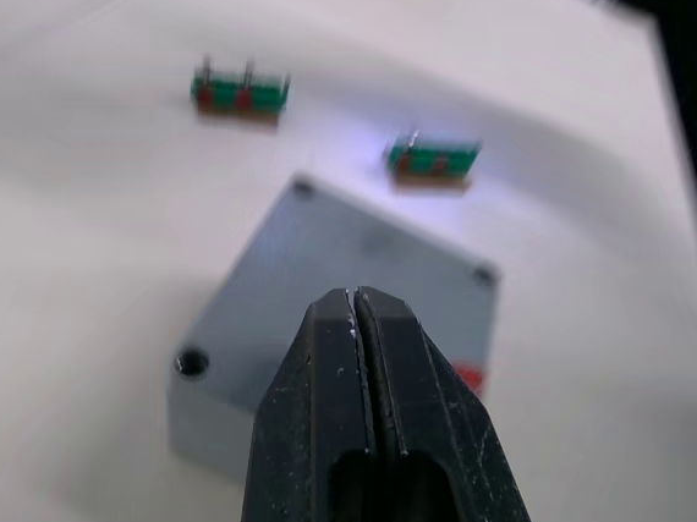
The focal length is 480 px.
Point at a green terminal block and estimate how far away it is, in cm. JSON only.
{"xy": [418, 161], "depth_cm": 25.2}
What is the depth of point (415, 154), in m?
0.249
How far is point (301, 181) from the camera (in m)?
0.161
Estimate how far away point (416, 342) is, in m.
0.071
